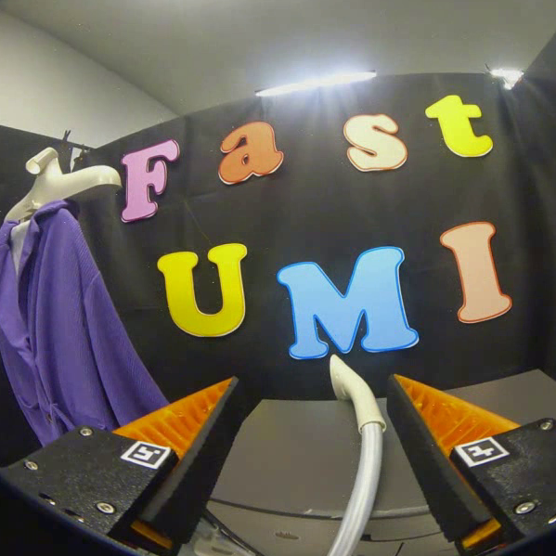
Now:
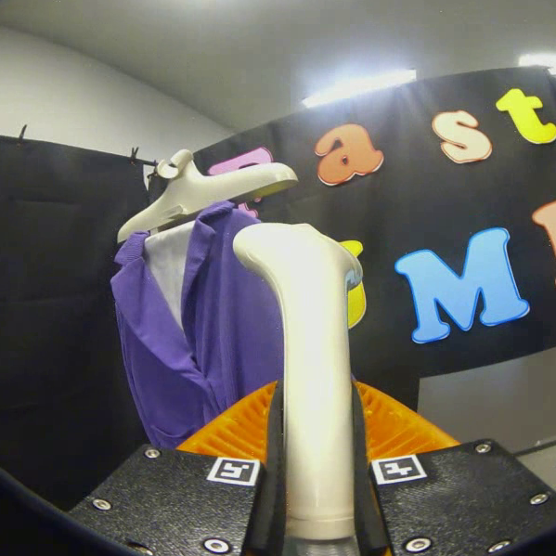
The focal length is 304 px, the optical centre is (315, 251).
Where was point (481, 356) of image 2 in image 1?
hidden
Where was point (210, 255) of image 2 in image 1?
[35, 250]
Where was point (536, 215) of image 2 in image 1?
[445, 237]
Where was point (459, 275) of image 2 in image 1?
[343, 293]
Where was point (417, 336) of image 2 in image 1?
[294, 351]
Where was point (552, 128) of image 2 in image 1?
[486, 141]
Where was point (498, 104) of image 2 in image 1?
[428, 110]
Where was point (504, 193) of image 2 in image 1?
[411, 209]
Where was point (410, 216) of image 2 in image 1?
[300, 224]
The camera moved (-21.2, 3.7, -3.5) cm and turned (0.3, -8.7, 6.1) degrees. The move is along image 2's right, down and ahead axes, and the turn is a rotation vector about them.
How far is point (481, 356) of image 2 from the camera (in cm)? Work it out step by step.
Match in image 1: hidden, so can't triangulate
Depth ≈ 73.5 cm
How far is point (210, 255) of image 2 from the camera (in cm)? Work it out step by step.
Match in image 1: (35, 250)
Lens distortion: too large to triangulate
Depth ≈ 39.6 cm
